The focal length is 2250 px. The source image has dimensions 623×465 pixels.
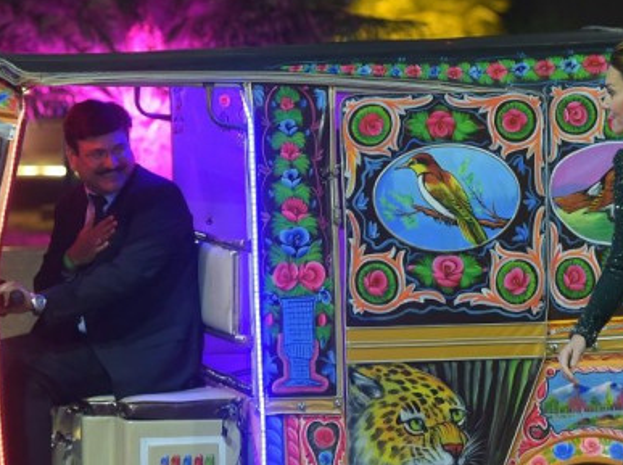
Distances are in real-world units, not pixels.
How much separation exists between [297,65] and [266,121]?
211 millimetres

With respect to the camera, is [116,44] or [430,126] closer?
[430,126]

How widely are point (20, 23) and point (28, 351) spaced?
15428mm

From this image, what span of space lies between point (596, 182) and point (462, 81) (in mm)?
584

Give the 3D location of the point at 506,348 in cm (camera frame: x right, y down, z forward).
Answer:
(66, 39, 757)

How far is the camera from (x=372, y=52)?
24.4 feet

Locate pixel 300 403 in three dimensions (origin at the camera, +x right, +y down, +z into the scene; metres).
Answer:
(-0.04, 0.56, 7.42)

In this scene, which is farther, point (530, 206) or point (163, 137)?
point (163, 137)

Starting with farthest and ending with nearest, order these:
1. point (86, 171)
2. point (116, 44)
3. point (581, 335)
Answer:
point (116, 44), point (86, 171), point (581, 335)

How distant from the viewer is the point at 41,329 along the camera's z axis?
25.9 ft

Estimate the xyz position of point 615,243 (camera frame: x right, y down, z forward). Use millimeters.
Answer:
(900, 33, 6629)

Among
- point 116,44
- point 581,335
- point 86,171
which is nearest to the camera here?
point 581,335

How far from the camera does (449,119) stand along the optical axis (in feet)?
24.7

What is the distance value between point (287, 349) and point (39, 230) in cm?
1298

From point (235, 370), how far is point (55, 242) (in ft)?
2.84

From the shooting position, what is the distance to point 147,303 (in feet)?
25.9

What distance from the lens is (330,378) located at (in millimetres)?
7432

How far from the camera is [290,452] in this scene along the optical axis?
7428 millimetres

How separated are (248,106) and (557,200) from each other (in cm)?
111

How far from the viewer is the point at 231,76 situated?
727cm

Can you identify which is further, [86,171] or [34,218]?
[34,218]

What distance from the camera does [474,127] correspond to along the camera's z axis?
7.53 m

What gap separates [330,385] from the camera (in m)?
7.43
